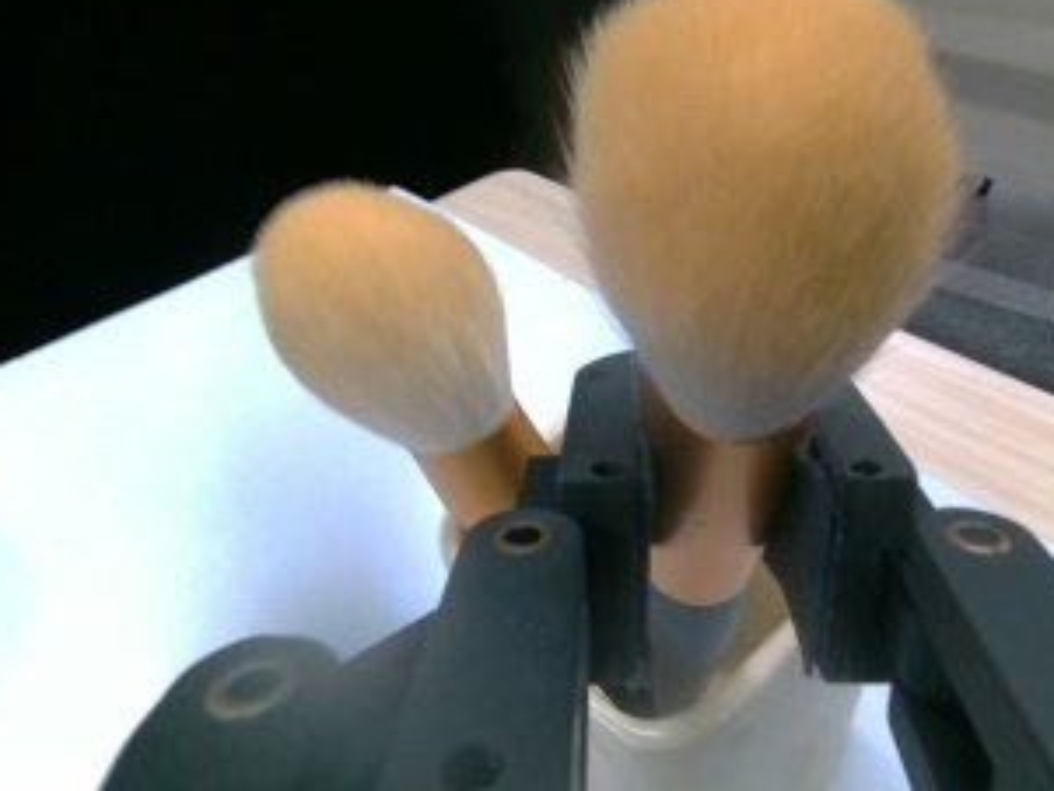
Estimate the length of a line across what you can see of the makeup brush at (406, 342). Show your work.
True span ≈ 3.8 cm
Edge pixels: (343, 415), (480, 260)
Apparent span = √((480 − 343)² + (415 − 260)²) = 207 px
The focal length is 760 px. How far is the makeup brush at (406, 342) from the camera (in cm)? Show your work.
Depth = focal length × true span ÷ apparent span = 760 × 3.8 ÷ 207 = 14.0 cm
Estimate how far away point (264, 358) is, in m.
0.41
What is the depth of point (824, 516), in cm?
7.8
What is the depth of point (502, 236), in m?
0.52
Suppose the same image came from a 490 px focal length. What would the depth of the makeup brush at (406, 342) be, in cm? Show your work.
Depth = focal length × true span ÷ apparent span = 490 × 3.8 ÷ 207 = 9.0 cm
